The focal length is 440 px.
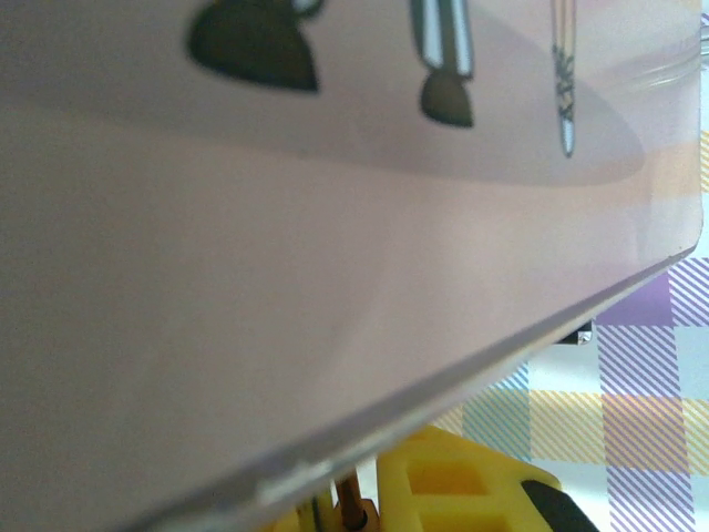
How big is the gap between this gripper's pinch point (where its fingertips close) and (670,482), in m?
0.62

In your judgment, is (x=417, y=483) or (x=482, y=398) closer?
(x=417, y=483)

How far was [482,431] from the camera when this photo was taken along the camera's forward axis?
595 millimetres

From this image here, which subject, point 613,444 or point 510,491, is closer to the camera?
point 510,491

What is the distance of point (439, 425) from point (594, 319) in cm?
25.6

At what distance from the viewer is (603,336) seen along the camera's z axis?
0.57 metres

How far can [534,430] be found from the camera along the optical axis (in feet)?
1.89

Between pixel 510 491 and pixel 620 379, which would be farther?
pixel 620 379

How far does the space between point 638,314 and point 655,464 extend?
0.606 ft

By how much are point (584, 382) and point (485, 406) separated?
0.430 feet

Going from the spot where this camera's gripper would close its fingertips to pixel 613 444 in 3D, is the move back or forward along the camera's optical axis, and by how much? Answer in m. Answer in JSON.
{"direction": "forward", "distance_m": 0.452}

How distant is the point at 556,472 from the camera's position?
0.56 metres

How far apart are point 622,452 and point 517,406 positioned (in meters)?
0.13

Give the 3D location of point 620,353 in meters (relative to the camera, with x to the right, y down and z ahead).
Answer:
(0.356, 0.112, 0.563)

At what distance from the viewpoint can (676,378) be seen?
538mm

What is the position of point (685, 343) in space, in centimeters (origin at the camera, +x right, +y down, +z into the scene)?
(42.5, 9.5, 54.3)

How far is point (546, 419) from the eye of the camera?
1.884ft

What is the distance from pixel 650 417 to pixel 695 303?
156mm

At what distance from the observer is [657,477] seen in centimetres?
52.4

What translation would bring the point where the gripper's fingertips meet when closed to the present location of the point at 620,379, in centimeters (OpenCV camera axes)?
(35.2, 11.0, 46.4)

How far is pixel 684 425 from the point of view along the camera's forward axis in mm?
526

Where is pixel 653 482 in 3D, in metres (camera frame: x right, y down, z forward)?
(0.371, 0.262, 0.524)

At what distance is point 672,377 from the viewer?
1.769 feet

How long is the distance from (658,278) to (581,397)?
7.34 inches
